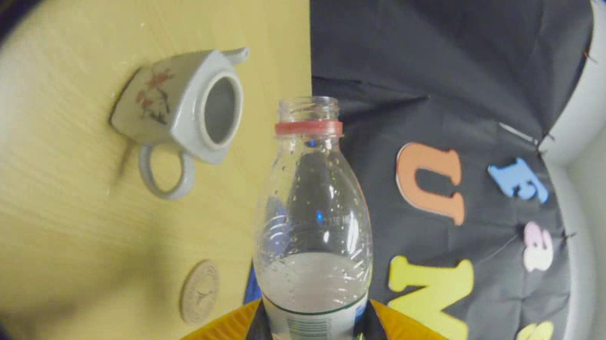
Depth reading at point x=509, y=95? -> 87.4 centimetres
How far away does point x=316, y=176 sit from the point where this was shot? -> 10.6 centimetres
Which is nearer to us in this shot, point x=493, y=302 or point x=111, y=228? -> point x=111, y=228
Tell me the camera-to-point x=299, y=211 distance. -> 10.2 centimetres
